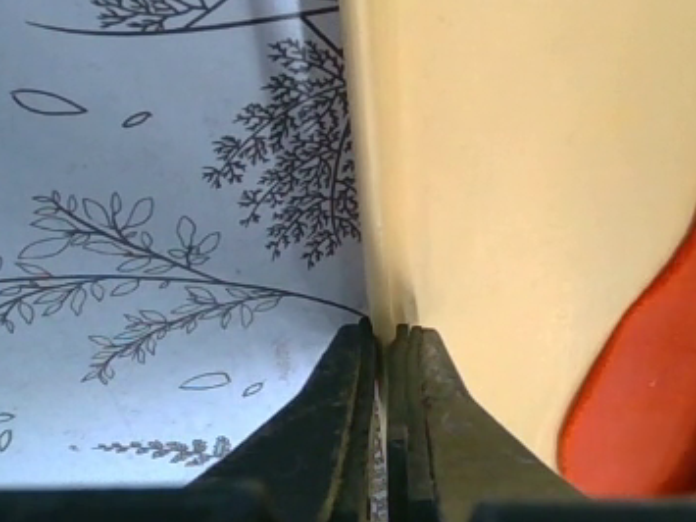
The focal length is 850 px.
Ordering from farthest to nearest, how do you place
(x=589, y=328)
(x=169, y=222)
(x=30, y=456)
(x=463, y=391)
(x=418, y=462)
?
(x=589, y=328) > (x=30, y=456) > (x=169, y=222) > (x=463, y=391) > (x=418, y=462)

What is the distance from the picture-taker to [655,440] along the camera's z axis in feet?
0.66

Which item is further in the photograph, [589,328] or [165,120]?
[589,328]

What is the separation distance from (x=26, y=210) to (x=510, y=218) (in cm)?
7.7

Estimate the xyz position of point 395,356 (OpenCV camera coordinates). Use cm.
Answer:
(0.7, 1.4, 12.2)

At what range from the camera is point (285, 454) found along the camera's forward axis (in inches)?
3.44

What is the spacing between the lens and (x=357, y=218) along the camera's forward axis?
0.452 feet

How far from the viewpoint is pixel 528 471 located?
80 millimetres

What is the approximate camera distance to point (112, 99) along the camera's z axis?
4.44 inches

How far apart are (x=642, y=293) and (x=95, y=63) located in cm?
11.6

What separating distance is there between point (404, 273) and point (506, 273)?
0.070ft

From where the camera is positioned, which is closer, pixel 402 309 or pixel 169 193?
pixel 169 193

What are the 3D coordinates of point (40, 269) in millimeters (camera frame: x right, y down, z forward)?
(-45, 1, 126)

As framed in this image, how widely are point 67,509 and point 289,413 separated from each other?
0.217ft

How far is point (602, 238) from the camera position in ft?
0.51

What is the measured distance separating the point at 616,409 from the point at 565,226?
0.06 m

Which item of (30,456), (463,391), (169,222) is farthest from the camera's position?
(30,456)

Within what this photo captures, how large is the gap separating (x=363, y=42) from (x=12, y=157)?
49mm

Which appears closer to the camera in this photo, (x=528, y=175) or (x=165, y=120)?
(x=165, y=120)

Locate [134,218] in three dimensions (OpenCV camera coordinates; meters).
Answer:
(-0.031, -0.006, 0.125)

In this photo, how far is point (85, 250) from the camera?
12.7 cm

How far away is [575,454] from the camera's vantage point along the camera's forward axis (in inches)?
7.67

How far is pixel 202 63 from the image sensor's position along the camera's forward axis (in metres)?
0.11
